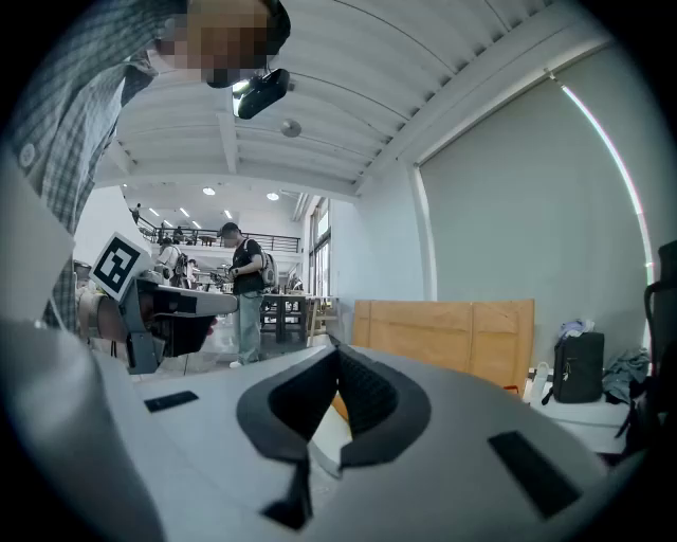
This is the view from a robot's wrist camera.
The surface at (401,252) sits one hundred sixty-two centimetres from the camera.
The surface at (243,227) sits six hundred ten centimetres from the camera.
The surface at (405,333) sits one hundred forty-one centimetres from the camera.
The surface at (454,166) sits one hundred sixteen centimetres from the camera.
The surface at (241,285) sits one hundred fifty-eight centimetres from the camera.
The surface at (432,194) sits one hundred forty-three centimetres from the camera.
